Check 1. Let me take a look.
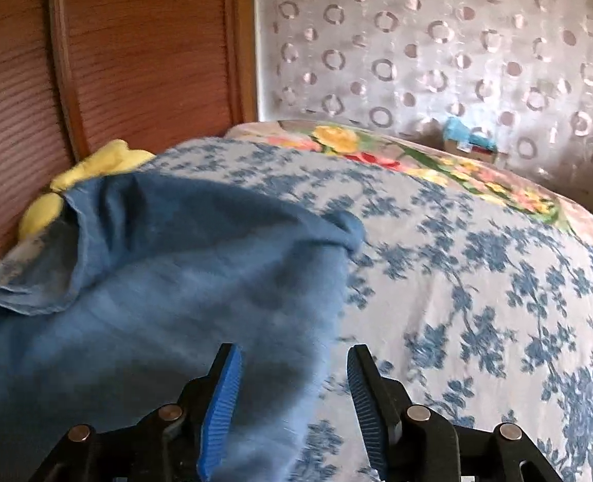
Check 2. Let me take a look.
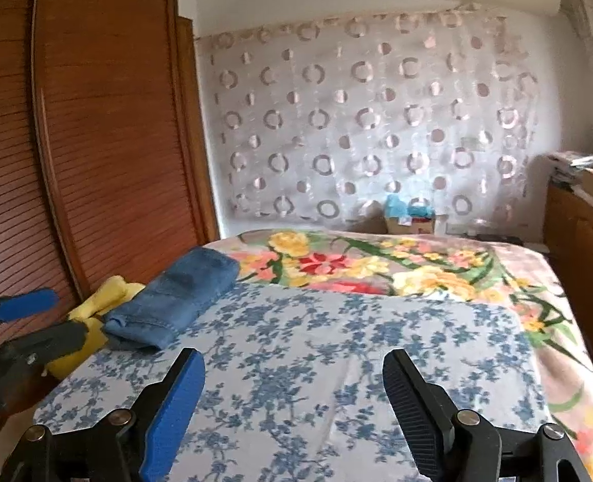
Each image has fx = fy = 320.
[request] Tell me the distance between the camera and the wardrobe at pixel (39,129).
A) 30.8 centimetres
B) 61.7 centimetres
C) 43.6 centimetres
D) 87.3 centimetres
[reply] B
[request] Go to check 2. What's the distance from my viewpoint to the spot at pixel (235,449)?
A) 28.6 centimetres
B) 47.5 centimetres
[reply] A
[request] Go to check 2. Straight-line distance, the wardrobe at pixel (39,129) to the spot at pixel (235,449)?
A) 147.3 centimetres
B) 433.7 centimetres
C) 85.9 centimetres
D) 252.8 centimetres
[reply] C
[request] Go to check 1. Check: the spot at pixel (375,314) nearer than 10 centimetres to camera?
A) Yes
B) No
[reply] B
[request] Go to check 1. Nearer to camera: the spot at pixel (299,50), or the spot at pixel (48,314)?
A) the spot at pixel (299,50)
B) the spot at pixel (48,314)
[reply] B
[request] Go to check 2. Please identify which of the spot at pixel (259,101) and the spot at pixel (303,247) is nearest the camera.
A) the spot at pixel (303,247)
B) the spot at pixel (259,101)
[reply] A
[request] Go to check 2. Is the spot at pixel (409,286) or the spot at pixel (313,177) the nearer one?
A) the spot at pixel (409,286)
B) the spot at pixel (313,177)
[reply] A
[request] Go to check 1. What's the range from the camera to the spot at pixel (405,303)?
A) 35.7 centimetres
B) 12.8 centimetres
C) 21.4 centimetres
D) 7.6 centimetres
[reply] C
